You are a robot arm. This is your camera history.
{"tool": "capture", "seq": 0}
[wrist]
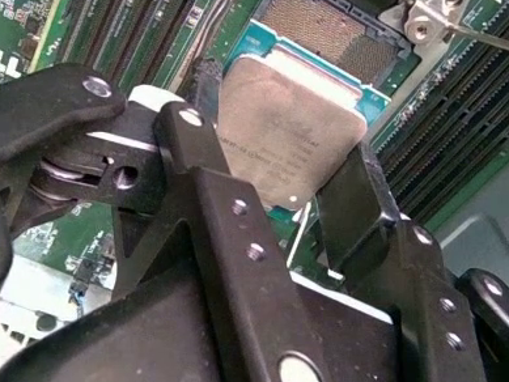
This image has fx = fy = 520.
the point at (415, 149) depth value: 19.8 cm.
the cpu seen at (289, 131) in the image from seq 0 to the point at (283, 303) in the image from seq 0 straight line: 7.6 cm.
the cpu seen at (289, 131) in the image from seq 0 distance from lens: 14.1 cm.
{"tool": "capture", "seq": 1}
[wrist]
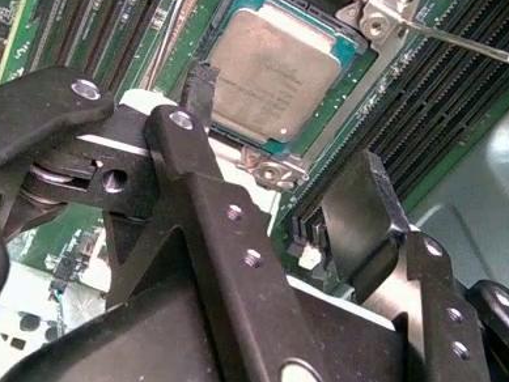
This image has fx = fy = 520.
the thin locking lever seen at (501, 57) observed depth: 13.3 cm.
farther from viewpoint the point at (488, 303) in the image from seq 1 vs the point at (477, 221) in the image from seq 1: The point at (477, 221) in the image from seq 1.
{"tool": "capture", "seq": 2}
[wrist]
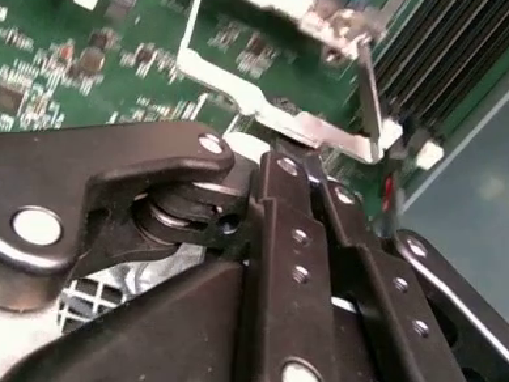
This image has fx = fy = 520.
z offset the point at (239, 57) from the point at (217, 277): 10.4 cm.
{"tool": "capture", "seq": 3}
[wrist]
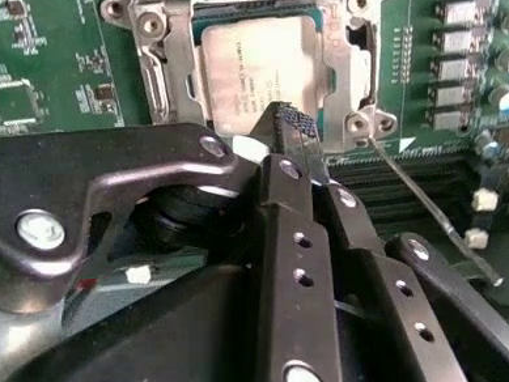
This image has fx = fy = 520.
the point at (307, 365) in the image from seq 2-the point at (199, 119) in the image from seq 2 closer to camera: The point at (307, 365) in the image from seq 2.
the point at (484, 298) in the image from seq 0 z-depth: 11.2 cm.
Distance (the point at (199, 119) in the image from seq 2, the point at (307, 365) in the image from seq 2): 14.8 cm.
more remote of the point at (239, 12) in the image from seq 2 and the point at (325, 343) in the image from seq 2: The point at (239, 12) in the image from seq 2.
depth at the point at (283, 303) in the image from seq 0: 7.3 cm.
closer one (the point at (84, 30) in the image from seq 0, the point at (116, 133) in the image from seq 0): The point at (116, 133) in the image from seq 0.
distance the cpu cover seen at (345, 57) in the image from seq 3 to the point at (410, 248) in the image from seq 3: 7.6 cm.
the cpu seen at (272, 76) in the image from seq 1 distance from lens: 18.1 cm.
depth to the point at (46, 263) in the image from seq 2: 6.7 cm.
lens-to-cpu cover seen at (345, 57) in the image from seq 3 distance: 16.9 cm.
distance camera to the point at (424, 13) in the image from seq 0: 16.3 cm.
